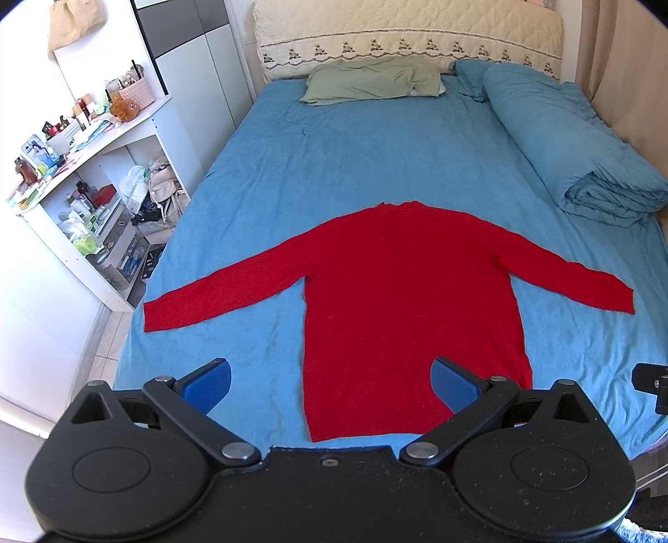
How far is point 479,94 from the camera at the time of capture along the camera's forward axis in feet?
3.655

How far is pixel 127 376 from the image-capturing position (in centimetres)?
58.3

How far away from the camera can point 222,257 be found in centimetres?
74.8

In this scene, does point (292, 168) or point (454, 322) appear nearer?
point (454, 322)

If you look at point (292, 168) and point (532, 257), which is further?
point (292, 168)

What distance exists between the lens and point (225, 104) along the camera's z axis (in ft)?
4.356

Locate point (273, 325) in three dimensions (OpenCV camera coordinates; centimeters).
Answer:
(-11.6, 7.5, 62.4)

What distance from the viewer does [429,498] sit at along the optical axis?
0.046m

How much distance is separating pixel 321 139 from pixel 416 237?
1.865 ft

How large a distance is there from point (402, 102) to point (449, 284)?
95.9 centimetres

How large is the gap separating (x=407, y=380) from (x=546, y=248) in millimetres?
495

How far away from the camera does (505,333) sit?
54.3 centimetres

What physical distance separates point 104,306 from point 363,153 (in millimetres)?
1338

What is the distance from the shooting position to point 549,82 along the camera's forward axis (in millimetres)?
835

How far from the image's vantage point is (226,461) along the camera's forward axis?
5.6 cm

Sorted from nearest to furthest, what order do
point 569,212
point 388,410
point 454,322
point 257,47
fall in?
1. point 388,410
2. point 454,322
3. point 569,212
4. point 257,47

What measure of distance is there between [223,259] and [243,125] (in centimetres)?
77.6

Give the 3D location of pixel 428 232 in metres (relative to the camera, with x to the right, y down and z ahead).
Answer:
(0.233, -0.136, 0.714)

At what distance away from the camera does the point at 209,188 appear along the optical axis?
91.7cm

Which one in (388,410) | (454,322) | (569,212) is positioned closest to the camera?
(388,410)

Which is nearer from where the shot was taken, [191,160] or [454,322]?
[454,322]

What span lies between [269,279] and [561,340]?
0.653 meters

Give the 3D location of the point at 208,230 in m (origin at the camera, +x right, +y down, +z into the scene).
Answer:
(-0.334, -0.159, 0.803)
